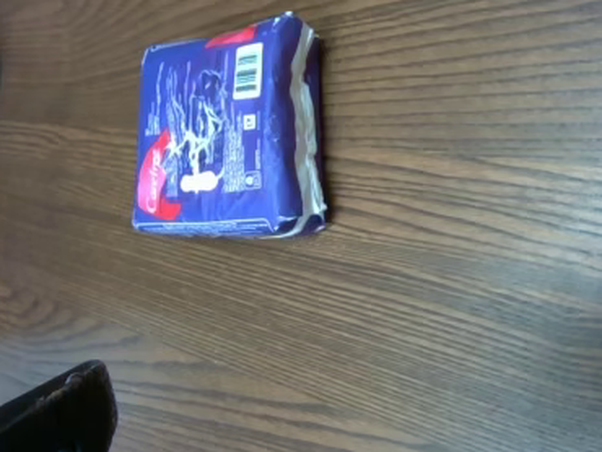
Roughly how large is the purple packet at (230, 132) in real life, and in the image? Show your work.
Real size ≈ 12.1 cm
Opposite edges: (230, 33), (230, 234)
Size in pixels = 234 - 33 = 201 px
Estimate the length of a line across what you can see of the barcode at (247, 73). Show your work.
Real size ≈ 3.2 cm
Opposite edges: (246, 98), (249, 45)
Size in pixels = sqrt((249 - 246)^2 + (98 - 45)^2) = 53 px
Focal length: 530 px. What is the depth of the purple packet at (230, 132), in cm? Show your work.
Distance from the camera = focal length * real size / size in pixels = 530 * 12.1 / 201 = 31.9 cm
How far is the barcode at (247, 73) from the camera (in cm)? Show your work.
Distance from the camera = focal length * real size / size in pixels = 530 * 3.2 / 53 = 32.0 cm
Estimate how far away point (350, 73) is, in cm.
34.4
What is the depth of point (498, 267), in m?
0.287
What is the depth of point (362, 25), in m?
0.343
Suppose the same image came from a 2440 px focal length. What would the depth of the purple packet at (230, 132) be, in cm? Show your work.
Distance from the camera = focal length * real size / size in pixels = 2440 * 12.1 / 201 = 146.9 cm
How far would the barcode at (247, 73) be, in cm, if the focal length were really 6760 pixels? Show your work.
Distance from the camera = focal length * real size / size in pixels = 6760 * 3.2 / 53 = 408.2 cm
